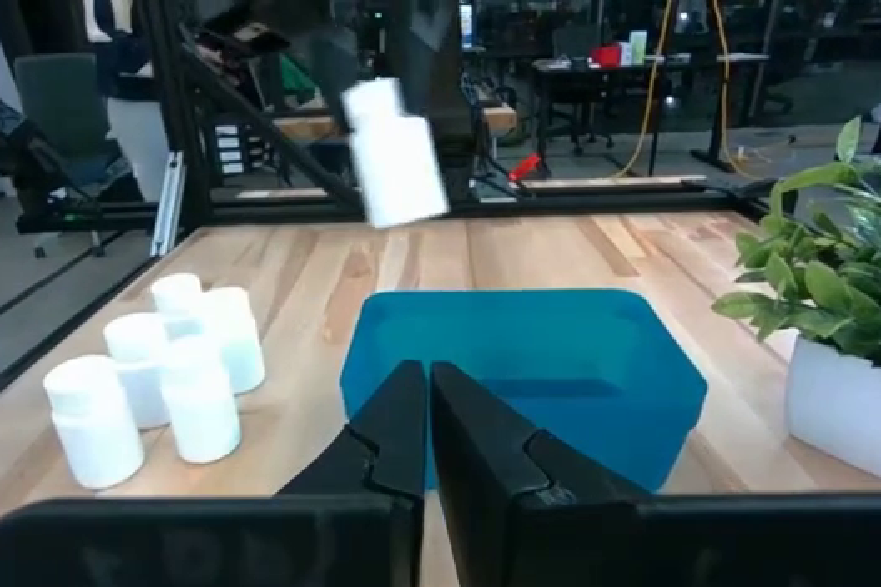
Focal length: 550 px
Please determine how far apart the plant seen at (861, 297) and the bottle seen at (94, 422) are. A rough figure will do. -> approx. 0.40 meters
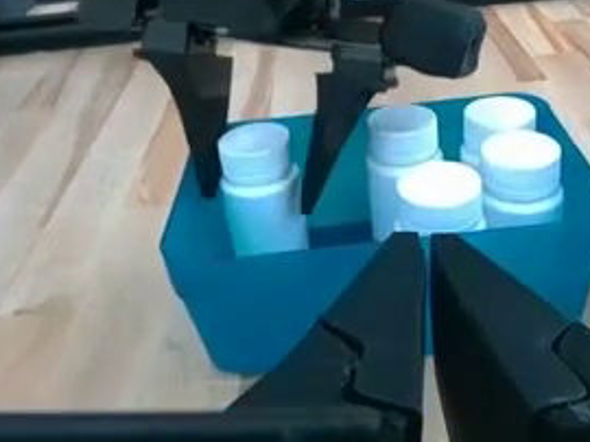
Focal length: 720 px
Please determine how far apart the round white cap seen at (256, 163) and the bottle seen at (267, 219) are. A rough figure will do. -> approx. 0.03 meters
